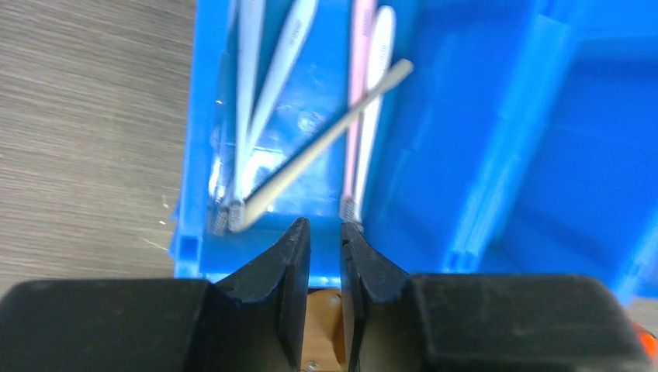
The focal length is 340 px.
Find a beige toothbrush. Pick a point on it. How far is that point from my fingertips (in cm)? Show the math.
Where the fingertips would meet: pixel (323, 228), depth ≈ 14.9 cm
Beige toothbrush: pixel (268, 193), depth ≈ 25.2 cm
Ahead = object depth - fingertip depth = 25.2 - 14.9 = 10.3 cm
Right of the fingertips ≈ -4.3 cm
Down from the fingertips ≈ -1.4 cm
Distance = sqrt(ahead^2 + right^2 + down^2) = sqrt(10.3^2 + (-4.3)^2 + (-1.4)^2) = 11.2 cm
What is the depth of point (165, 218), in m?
0.25
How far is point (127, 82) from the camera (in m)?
0.21
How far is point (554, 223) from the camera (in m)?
0.29
